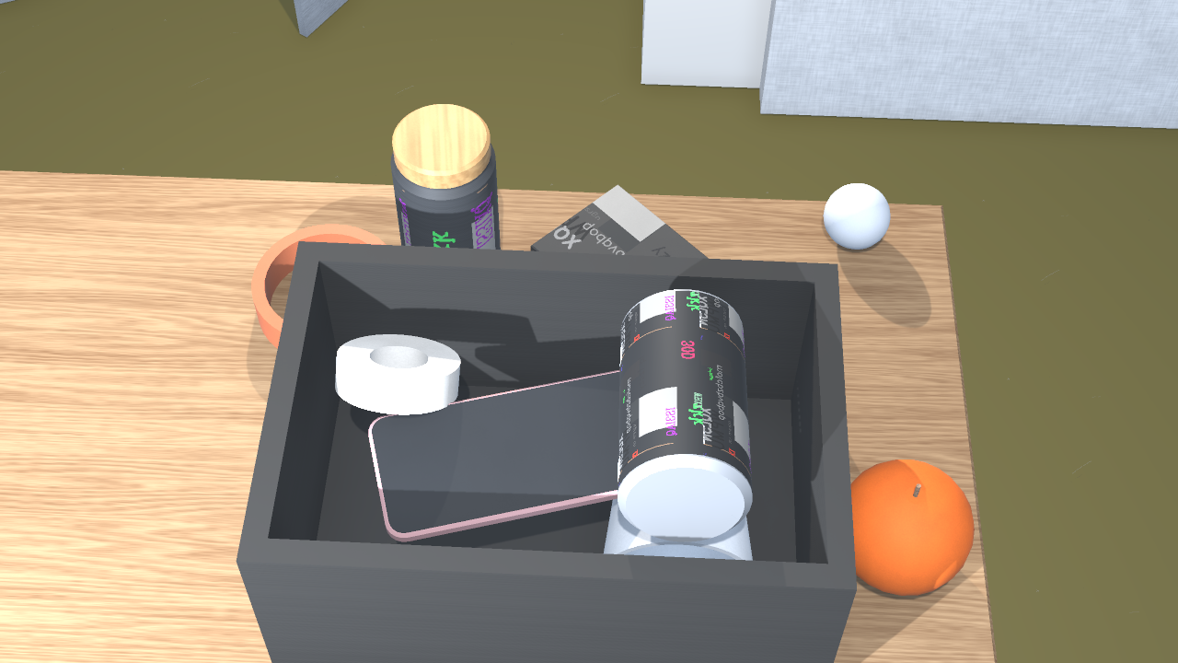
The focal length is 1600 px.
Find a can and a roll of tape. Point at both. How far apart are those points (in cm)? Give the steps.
Can: pixel (683, 417), depth ≈ 77.8 cm
Roll of tape: pixel (397, 374), depth ≈ 84.8 cm
Difference across the image ≈ 14.8 cm
Depth difference = 84.8 − 77.8 = 7.0 cm
Distance = √(difference across the image² + depth difference²) = √(14.8² + 7.0²) = 16.4 cm
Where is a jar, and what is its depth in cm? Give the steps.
Pixel: (445, 180)
Edge pixels: (393, 180), (496, 175)
Size in pixels = √((496 − 393)² + (180 − 175)²) = 103 px
True size ≈ 6.0 cm
Distance = focal length × true size / size in pixels = 1600 × 6.0 / 103 = 93.2 cm
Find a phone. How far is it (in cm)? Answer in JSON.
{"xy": [498, 457], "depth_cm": 84.7}
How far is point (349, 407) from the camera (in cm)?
96.9
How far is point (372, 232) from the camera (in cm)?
105.4
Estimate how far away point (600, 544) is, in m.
0.916
